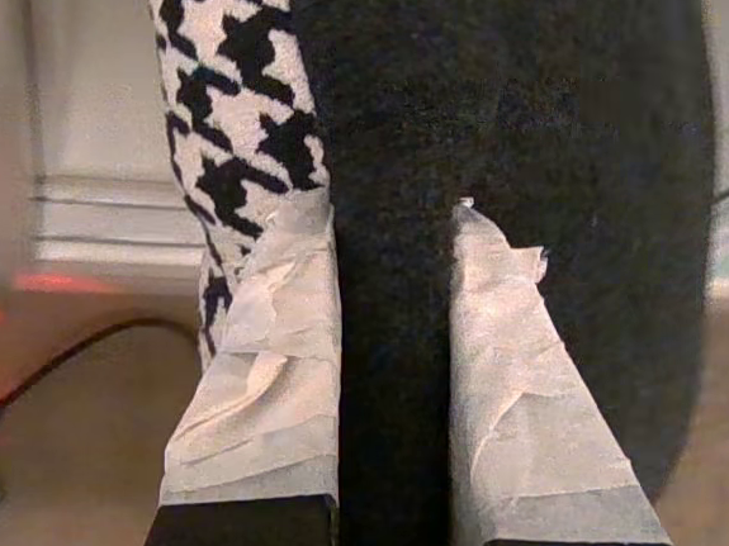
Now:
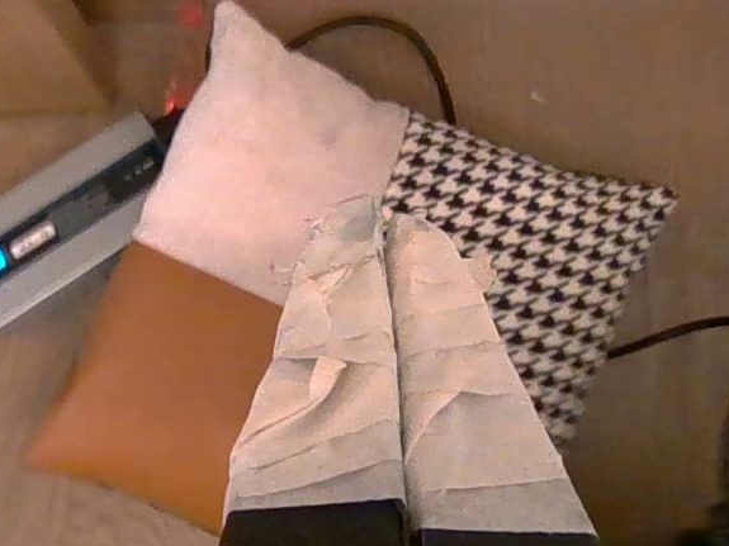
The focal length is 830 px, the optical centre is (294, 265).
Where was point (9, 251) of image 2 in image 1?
out of view
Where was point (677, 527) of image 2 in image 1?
out of view
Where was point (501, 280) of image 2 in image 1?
out of view
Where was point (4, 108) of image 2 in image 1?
out of view
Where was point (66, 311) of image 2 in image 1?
out of view
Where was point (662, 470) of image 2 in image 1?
out of view
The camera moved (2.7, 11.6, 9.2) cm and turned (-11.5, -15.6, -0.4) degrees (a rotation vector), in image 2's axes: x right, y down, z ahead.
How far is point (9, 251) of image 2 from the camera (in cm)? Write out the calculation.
Match in image 1: out of view, so can't triangulate
Depth by eye ≈ 71.3 cm
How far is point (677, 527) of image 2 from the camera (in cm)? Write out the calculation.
Match in image 1: out of view, so can't triangulate
Depth by eye ≈ 73.8 cm
